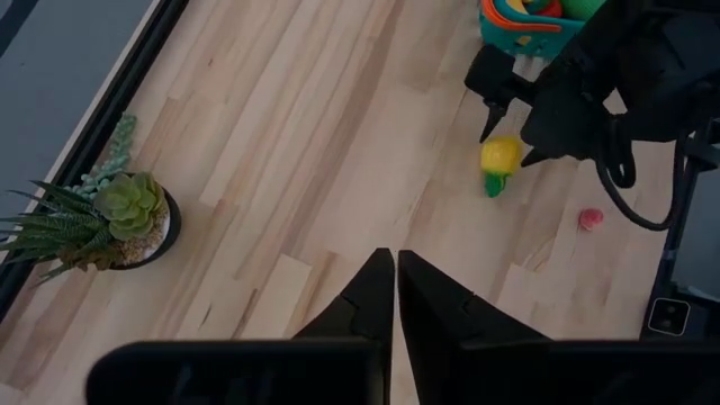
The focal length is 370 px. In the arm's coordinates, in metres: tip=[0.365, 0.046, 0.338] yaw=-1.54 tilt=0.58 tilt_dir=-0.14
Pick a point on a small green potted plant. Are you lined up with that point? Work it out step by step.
Small green potted plant: at (106, 223)
Where the gripper would land: (342, 285)
Gap right in the picture ≈ -0.239 m
Gap up in the picture ≈ 0.059 m
Picture right, in the arm's axes = (cos(yaw), sin(yaw)) = (cos(-1.54), sin(-1.54)) = (0.031, -1.000)
Picture up, in the arm's axes = (-sin(yaw), cos(yaw)) = (1.000, 0.031)
Move = gap right × picture right + gap up × picture up = -0.239 × (0.031, -1.000) + 0.059 × (1.000, 0.031) = (0.052, 0.241) m
Target = tip + move = (0.365, 0.046) + (0.052, 0.241) = (0.417, 0.287) m
Length of the move = √(0.052² + 0.241²) = 0.247 m
Lined up (within 0.02 m)? 0.247 ≥ 0.02, so no
